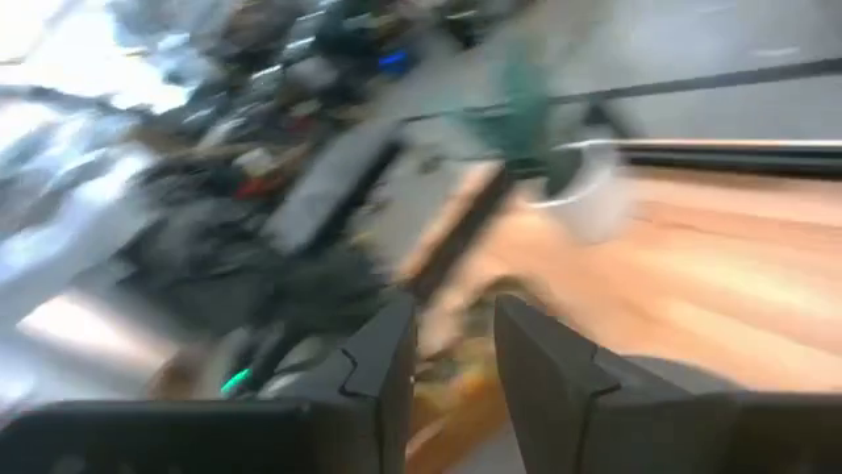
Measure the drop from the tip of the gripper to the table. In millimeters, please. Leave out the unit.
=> 277
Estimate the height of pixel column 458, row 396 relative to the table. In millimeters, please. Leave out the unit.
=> 48
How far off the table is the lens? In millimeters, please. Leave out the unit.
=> 340
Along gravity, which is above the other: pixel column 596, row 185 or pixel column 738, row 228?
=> pixel column 596, row 185
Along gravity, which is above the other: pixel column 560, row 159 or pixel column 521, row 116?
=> pixel column 521, row 116
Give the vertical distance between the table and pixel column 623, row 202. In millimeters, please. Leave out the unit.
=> 25
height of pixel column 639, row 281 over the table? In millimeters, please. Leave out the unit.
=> 0
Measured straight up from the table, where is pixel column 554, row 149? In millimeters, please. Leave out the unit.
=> 122
